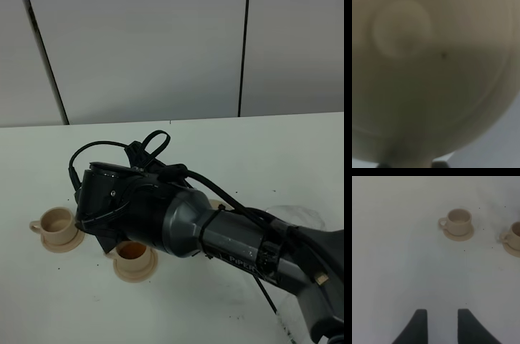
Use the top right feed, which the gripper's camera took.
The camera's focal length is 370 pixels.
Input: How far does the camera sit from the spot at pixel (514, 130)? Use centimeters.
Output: I'd say 59 cm.
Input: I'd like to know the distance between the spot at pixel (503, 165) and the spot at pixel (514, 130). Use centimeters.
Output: My estimate is 6 cm.
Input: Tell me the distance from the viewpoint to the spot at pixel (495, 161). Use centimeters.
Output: About 60 cm from the camera.
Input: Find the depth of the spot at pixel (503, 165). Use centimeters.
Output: Around 59 cm.
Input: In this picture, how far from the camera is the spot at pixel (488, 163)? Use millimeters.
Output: Close to 609 mm.
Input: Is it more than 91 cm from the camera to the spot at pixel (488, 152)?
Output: nope
